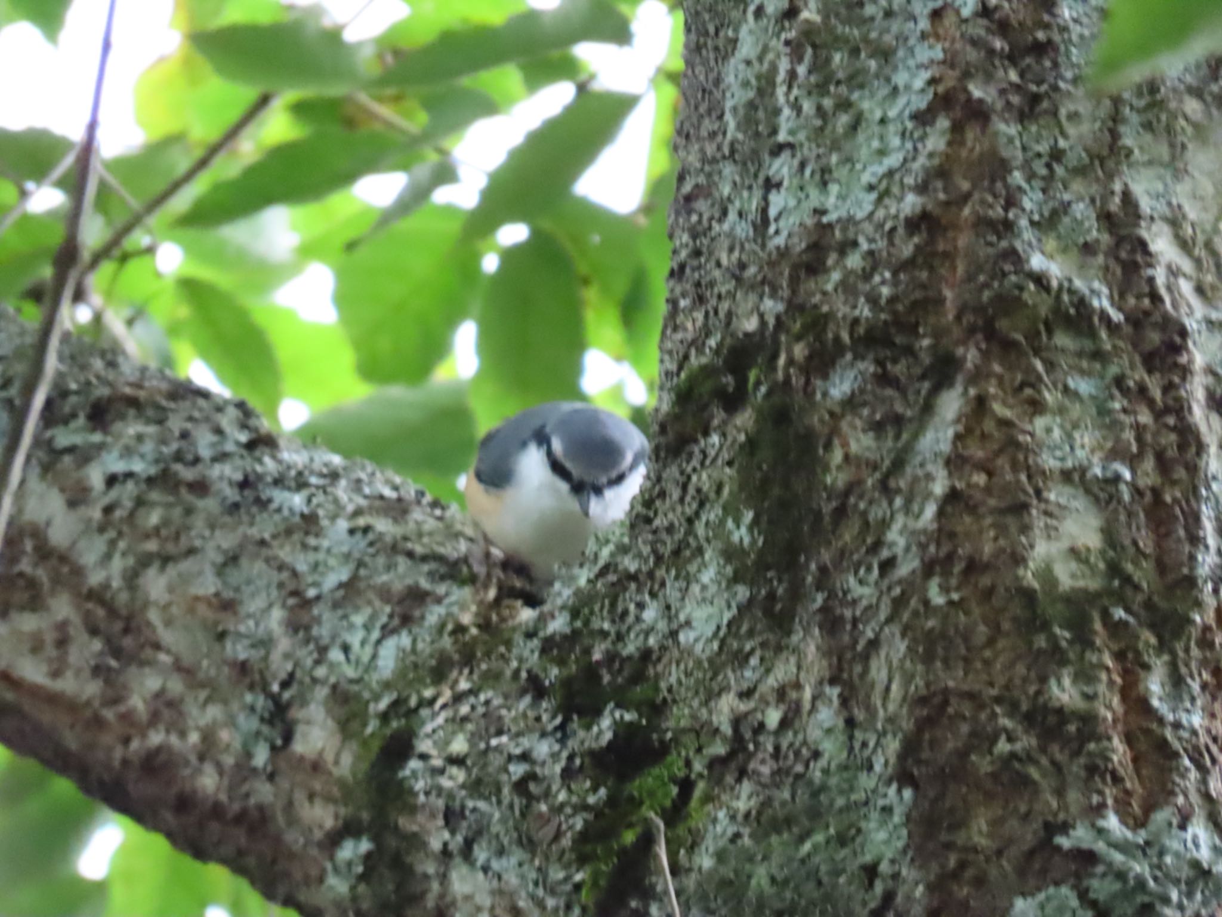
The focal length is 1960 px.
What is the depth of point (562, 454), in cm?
67.1
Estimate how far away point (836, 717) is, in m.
0.404
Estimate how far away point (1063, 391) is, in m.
0.412
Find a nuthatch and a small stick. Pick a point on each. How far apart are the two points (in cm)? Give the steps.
Nuthatch: pixel (555, 479), depth ≈ 65.8 cm
Small stick: pixel (180, 181), depth ≈ 55.9 cm
Gap across the image ≈ 13.5 cm
Depth gap = 65.8 − 55.9 = 9.9 cm
Distance = √(gap across the image² + depth gap²) = √(13.5² + 9.9²) = 16.7 cm
